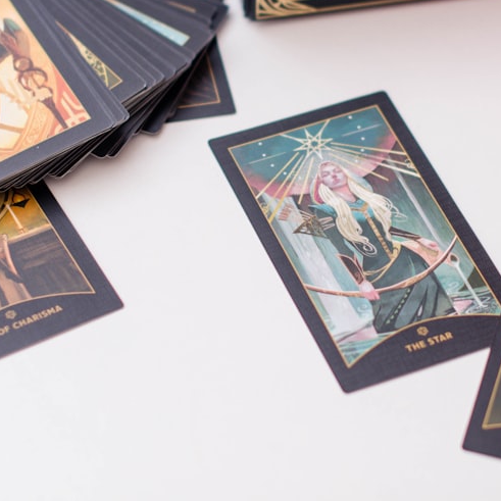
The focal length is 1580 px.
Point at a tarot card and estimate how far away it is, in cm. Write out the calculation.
Pixel: (364, 240)
Edges: (277, 121), (452, 356)
Size in the image = √((452 − 277)² + (356 − 121)²) = 293 px
True size ≈ 11.0 cm
Depth = focal length × true size / size in the image = 1580 × 11.0 / 293 = 59.3 cm
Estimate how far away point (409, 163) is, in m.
0.61
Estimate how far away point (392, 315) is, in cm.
57.2
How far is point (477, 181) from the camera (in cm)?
60.9
